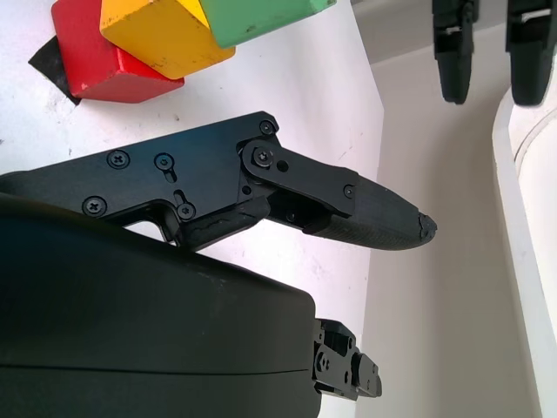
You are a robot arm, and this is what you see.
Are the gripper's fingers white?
No, they're black
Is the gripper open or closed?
It looks open
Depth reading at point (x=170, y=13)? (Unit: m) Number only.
0.148
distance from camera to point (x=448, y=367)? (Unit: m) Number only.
0.759
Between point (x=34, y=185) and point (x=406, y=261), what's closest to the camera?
point (x=34, y=185)
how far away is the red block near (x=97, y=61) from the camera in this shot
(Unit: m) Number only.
0.178
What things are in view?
Colored blocks, black gripper parts, white surfaces
